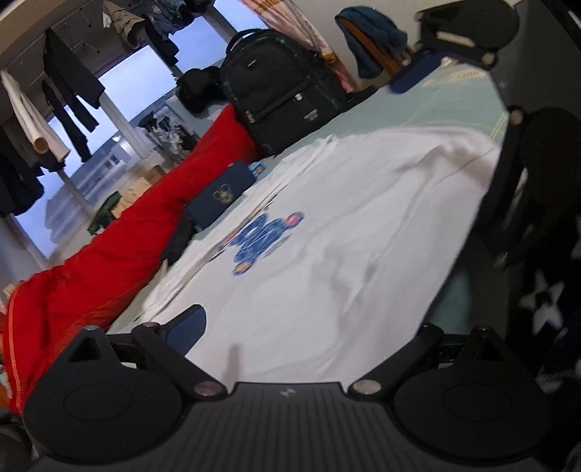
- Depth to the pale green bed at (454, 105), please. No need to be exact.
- 0.29 meters
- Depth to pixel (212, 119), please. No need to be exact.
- 1.86 meters
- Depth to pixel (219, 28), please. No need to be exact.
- 2.33 meters
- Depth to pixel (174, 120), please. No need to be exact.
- 1.67 meters
